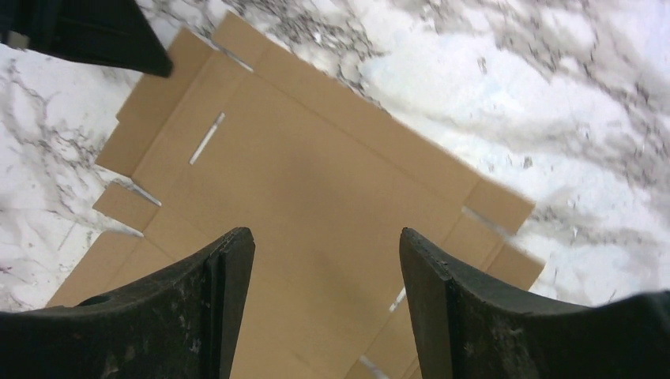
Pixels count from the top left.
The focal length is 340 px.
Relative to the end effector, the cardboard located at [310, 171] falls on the left.
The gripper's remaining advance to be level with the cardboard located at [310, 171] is 10.1 cm.
